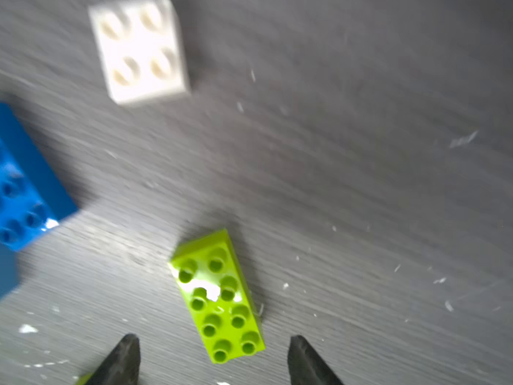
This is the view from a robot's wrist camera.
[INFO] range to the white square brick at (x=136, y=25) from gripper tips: 4.9 in
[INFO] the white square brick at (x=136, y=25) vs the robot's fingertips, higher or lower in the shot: higher
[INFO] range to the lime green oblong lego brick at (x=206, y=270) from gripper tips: 1.5 in
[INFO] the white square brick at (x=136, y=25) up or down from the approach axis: up
